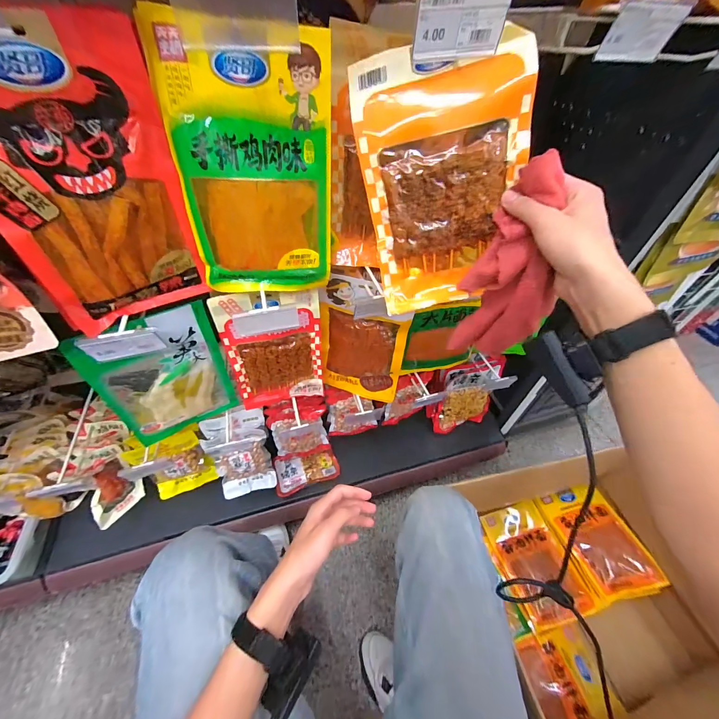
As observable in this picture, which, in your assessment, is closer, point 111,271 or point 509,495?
point 111,271

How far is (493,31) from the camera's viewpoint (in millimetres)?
257

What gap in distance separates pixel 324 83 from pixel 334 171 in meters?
0.107

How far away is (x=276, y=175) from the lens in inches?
13.93

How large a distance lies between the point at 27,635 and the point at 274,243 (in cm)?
109.8

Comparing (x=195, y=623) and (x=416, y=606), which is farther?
(x=416, y=606)

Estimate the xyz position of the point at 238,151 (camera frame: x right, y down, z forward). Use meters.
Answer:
(-0.130, -0.224, 0.334)

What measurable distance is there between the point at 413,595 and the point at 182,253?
0.571 metres

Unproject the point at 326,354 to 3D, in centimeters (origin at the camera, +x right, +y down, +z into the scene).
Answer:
(-6.9, -1.1, 65.6)

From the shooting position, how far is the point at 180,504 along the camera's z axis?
2.569 ft

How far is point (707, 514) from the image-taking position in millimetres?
226

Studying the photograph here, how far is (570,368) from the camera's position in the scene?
27.1 cm

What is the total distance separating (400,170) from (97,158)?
0.962ft

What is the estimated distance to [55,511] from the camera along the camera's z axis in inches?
25.93

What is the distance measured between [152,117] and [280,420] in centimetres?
54.5

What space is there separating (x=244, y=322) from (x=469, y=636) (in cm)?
49.3

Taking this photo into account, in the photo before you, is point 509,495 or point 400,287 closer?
point 400,287

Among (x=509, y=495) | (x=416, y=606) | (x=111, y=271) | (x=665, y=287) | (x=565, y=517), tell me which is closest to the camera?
(x=111, y=271)

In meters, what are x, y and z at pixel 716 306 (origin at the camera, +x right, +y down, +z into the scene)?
(1.549, -0.228, 1.348)

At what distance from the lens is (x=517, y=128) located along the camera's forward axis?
0.966ft

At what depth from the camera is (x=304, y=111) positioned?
32.1cm

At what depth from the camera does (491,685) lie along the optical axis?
36.8 cm

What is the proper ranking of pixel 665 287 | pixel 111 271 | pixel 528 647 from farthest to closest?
pixel 528 647, pixel 665 287, pixel 111 271
